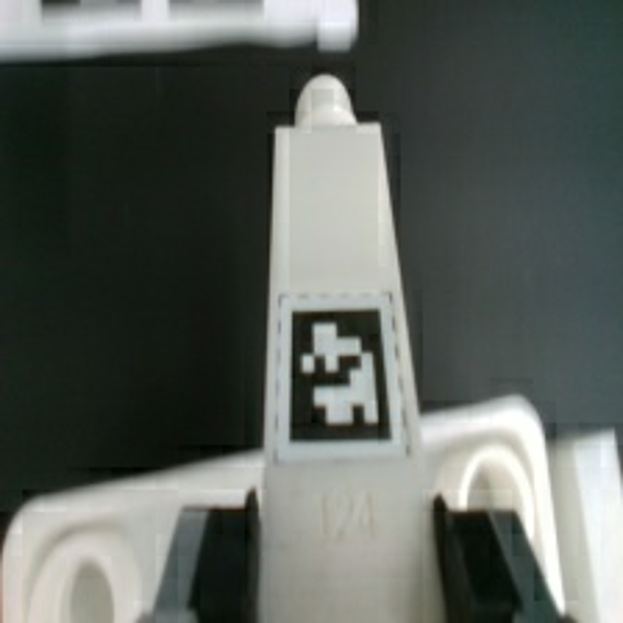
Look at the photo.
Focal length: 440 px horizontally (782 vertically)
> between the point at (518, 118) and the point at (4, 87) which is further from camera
point at (518, 118)
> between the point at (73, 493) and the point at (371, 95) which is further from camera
point at (371, 95)
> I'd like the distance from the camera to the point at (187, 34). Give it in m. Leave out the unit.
0.232
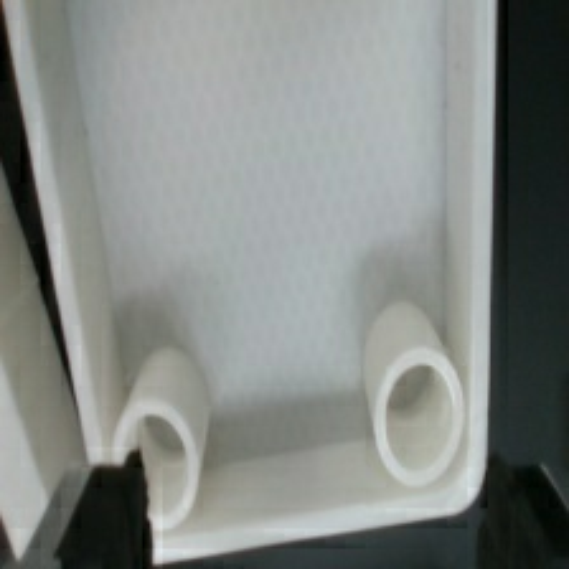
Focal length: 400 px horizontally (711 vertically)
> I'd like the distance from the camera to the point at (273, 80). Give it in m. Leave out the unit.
0.155
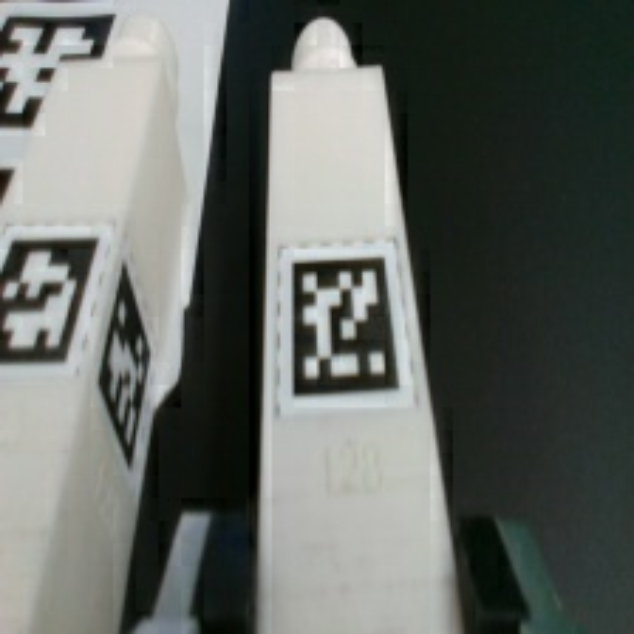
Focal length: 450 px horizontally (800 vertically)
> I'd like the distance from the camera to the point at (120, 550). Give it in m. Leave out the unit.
0.095
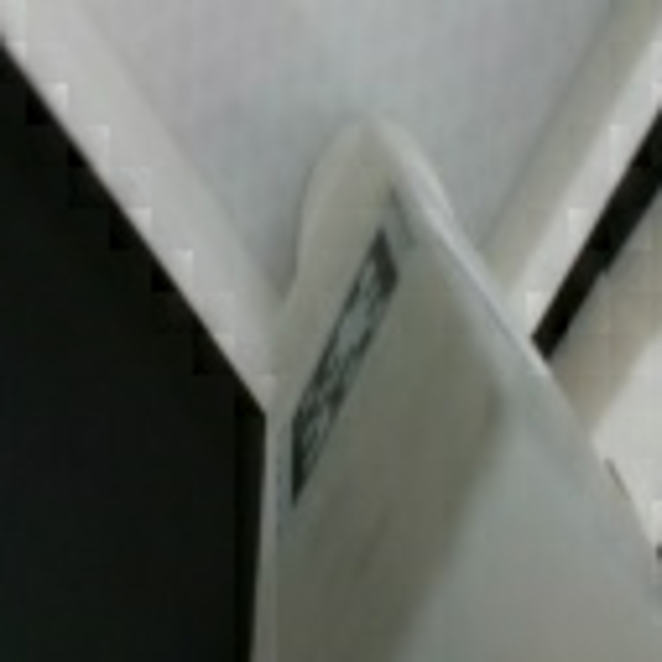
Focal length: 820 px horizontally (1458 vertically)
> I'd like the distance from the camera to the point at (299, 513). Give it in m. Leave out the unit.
0.098
